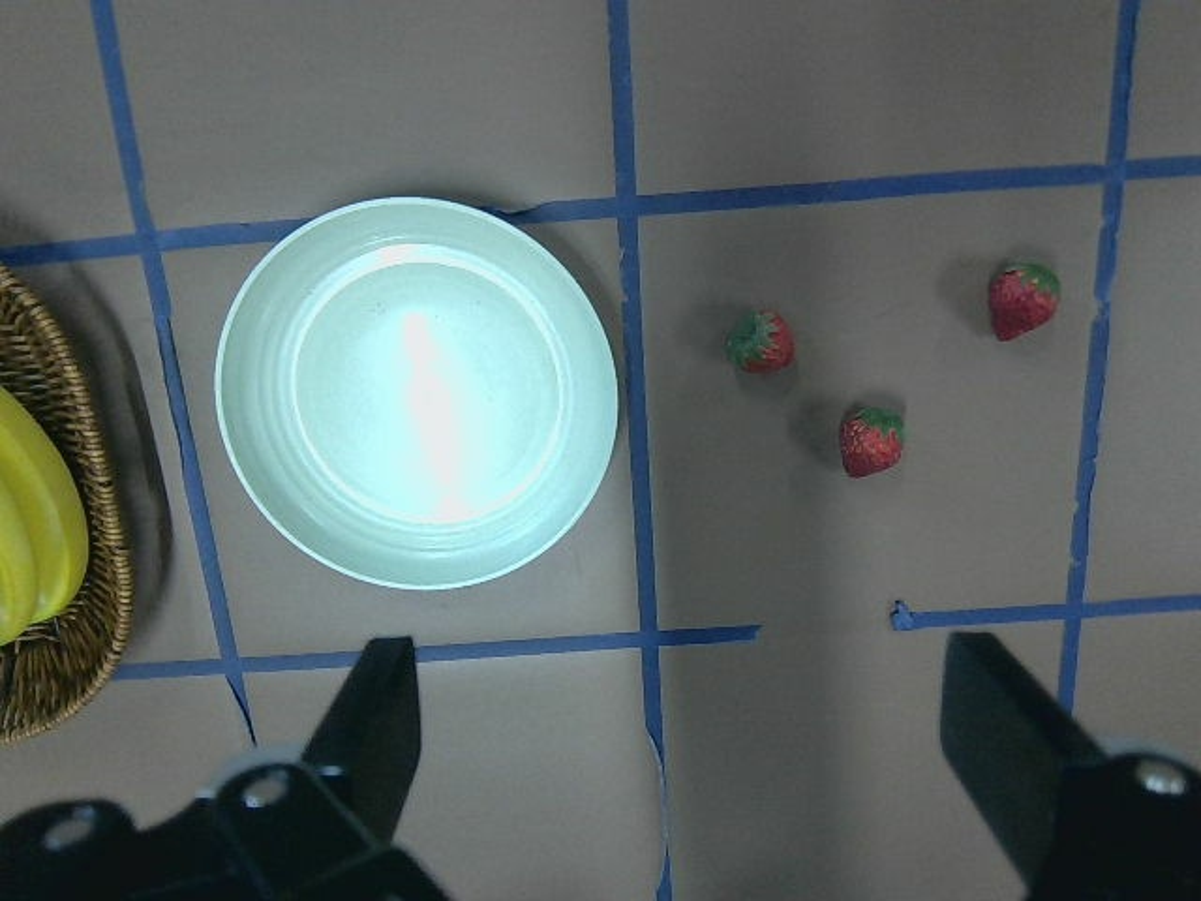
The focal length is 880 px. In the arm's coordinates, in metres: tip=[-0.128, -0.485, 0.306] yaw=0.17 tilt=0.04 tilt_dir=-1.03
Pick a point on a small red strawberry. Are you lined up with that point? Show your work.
Small red strawberry: at (1023, 295)
Going straight down, the gripper lands at: (640, 377)
Error right in the image ≈ 0.183 m
Error up in the image ≈ 0.041 m
Image right, in the arm's axes = (cos(yaw), sin(yaw)) = (cos(0.17), sin(0.17)) = (0.986, 0.169)
Image up, in the arm's axes = (-sin(yaw), cos(yaw)) = (-0.169, 0.986)
Move = error right × image right + error up × image up = 0.183 × (0.986, 0.169) + 0.041 × (-0.169, 0.986) = (0.174, 0.071) m
Goal = tip + move = (-0.128, -0.485) + (0.174, 0.071) = (0.046, -0.414) m
Length of the move = √(0.174² + 0.071²) = 0.188 m
Lined up (within 0.02 m)? 0.188 ≥ 0.02, so no
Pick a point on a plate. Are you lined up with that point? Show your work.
Plate: at (419, 383)
Going straight down, the gripper lands at: (640, 377)
Error right in the image ≈ -0.114 m
Error up in the image ≈ 0.000 m
Image right, in the arm's axes = (cos(yaw), sin(yaw)) = (cos(0.17), sin(0.17)) = (0.986, 0.169)
Image up, in the arm's axes = (-sin(yaw), cos(yaw)) = (-0.169, 0.986)
Move = error right × image right + error up × image up = -0.114 × (0.986, 0.169) + 0.000 × (-0.169, 0.986) = (-0.112, -0.019) m
Goal = tip + move = (-0.128, -0.485) + (-0.112, -0.019) = (-0.240, -0.504) m
Length of the move = √((-0.112)² + (-0.019)²) = 0.114 m
Lined up (within 0.02 m)? 0.114 ≥ 0.02, so no
